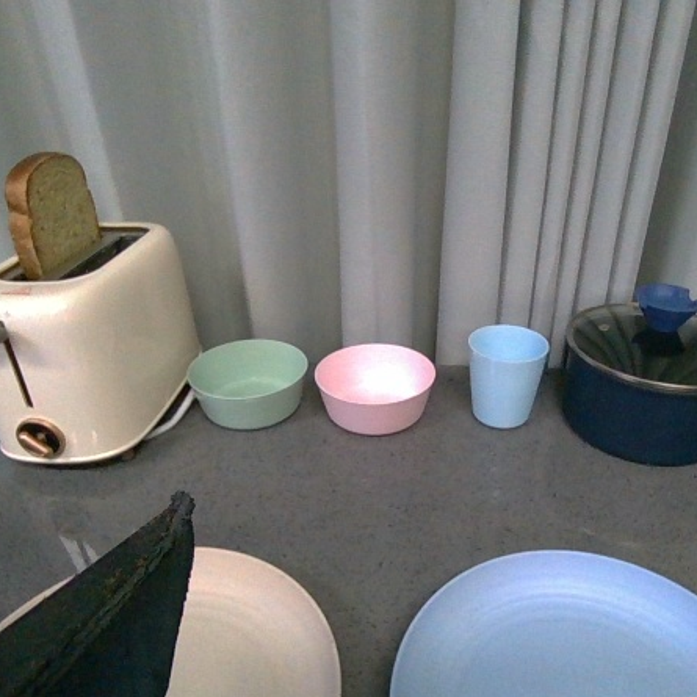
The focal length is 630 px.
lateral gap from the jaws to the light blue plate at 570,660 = right by 4 inches
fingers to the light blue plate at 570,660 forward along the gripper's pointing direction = 7 inches
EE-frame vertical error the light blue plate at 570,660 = down by 11 inches
